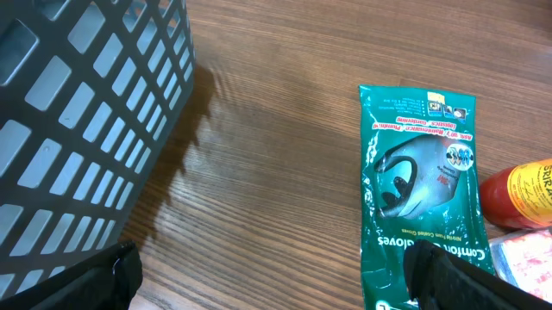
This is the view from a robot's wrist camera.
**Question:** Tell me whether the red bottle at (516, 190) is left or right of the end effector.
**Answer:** I'm going with right.

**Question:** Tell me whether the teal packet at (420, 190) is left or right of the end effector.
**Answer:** I'm going with right.

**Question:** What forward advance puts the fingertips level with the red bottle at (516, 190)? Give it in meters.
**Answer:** The red bottle at (516, 190): 0.151 meters.

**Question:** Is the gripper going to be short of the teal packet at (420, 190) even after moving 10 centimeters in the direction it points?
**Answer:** Yes.

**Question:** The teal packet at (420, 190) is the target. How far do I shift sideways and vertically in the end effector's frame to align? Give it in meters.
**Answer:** It's 0.153 meters right and 0.092 meters down in the gripper's frame.

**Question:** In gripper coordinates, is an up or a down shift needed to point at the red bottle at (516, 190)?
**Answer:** In gripper coordinates, the vertical direction toward the red bottle at (516, 190) is down.

